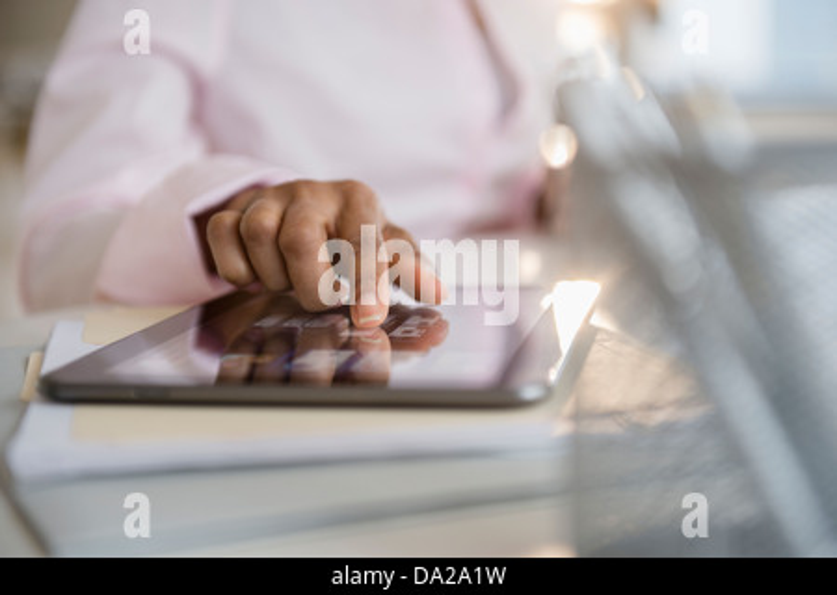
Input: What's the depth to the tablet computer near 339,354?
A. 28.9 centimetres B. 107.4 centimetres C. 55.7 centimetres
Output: C. 55.7 centimetres
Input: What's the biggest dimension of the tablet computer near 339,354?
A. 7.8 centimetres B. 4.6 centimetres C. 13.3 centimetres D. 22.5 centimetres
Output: D. 22.5 centimetres
